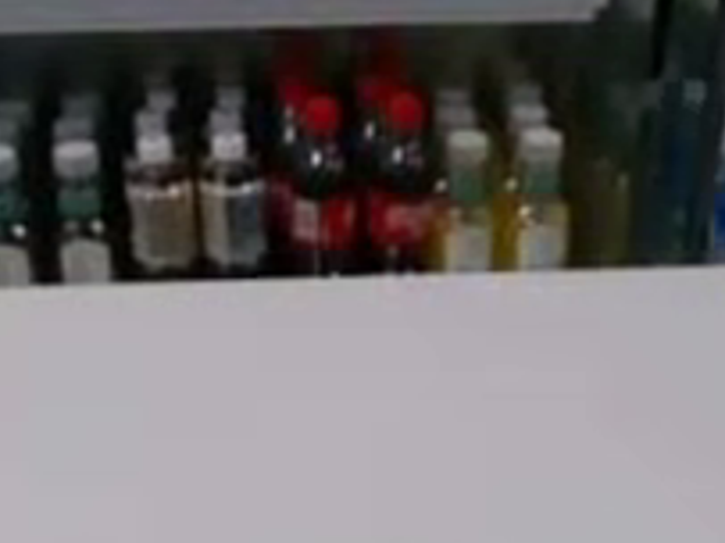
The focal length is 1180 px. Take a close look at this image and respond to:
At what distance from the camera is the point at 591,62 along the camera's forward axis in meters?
1.100

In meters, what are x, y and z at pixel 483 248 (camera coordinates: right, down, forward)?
(0.118, -0.020, 1.145)

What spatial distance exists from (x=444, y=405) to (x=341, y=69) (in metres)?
0.900

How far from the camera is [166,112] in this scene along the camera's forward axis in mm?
1153

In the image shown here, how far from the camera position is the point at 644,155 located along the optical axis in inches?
41.10

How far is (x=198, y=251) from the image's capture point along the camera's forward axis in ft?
3.708

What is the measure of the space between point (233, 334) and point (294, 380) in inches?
1.24

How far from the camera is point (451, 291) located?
1.219ft

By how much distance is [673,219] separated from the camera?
1072 mm

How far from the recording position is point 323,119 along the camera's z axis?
3.601 ft

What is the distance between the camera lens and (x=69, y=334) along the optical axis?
351 millimetres

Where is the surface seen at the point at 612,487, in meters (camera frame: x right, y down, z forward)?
(0.063, 0.054, 0.290)

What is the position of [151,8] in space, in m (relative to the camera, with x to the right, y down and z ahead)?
(-0.175, -0.215, 1.009)

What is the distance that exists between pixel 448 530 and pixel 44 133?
998 mm

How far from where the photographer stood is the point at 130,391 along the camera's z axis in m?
0.326
